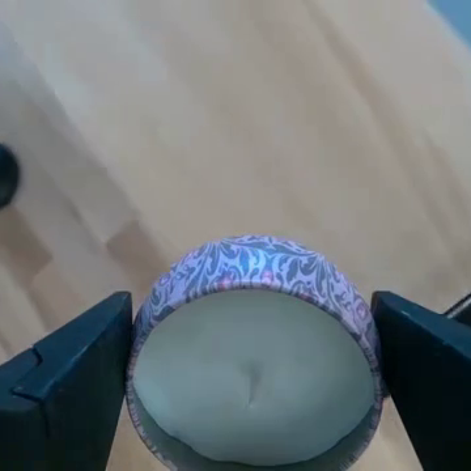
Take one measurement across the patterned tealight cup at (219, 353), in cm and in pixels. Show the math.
Physical size ~ 5.3 cm
Opposite edges: (131, 353), (378, 353)
Size in the image = 378 - 131 = 247 px
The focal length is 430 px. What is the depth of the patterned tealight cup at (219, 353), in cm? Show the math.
Distance from the camera = focal length * physical size / size in the image = 430 * 5.3 / 247 = 9.2 cm
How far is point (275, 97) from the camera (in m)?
0.233
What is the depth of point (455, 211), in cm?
22.0
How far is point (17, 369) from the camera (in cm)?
6.6
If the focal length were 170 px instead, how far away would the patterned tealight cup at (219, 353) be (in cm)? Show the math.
Distance from the camera = focal length * physical size / size in the image = 170 * 5.3 / 247 = 3.6 cm
